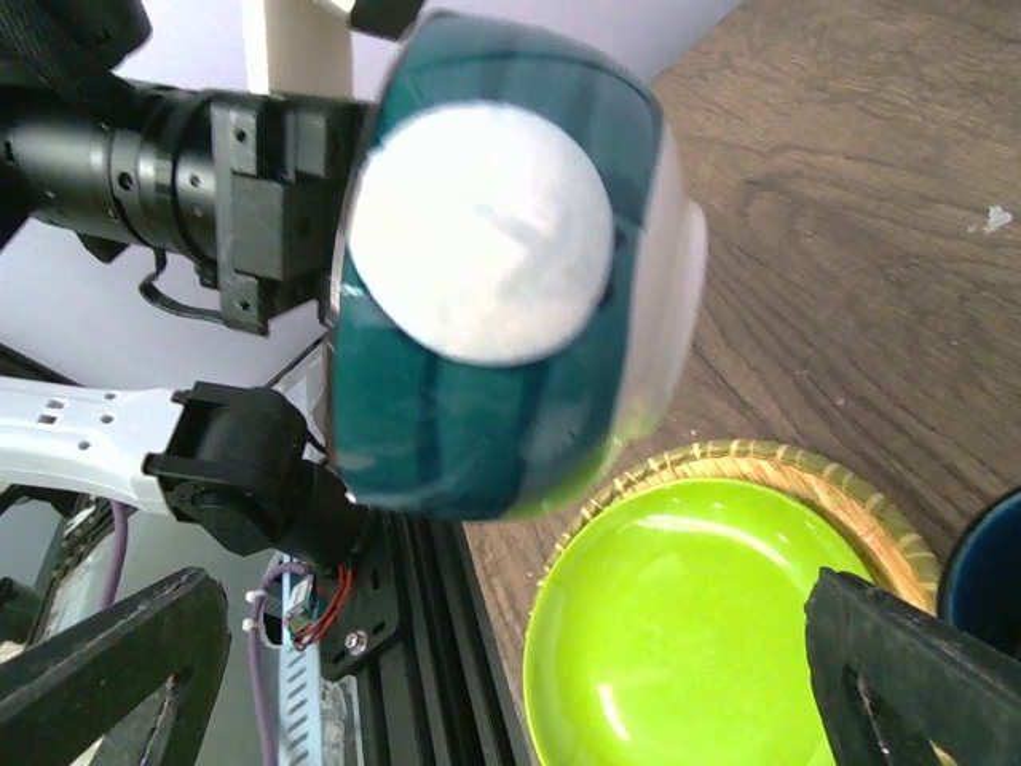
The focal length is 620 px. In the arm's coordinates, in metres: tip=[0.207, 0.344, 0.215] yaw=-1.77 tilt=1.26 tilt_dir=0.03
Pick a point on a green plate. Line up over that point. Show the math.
Green plate: at (718, 623)
Going straight down, the gripper lands: below the picture
Error right in the picture ~ -0.026 m
Error up in the picture ~ 0.065 m
Picture right, in the arm's axes = (cos(yaw), sin(yaw)) = (cos(-1.77), sin(-1.77)) = (-0.198, -0.980)
Picture up, in the arm's axes = (-sin(yaw), cos(yaw)) = (0.980, -0.198)
Move = error right * picture right + error up * picture up = -0.026 * (-0.198, -0.980) + 0.065 * (0.980, -0.198) = (0.069, 0.013) m
Goal = tip + move = (0.207, 0.344) + (0.069, 0.013) = (0.276, 0.357) m
Distance to move = sqrt(0.069**2 + 0.013**2) = 0.070 m
Already lined up (within 0.02 m)? 0.070 >= 0.02, so no
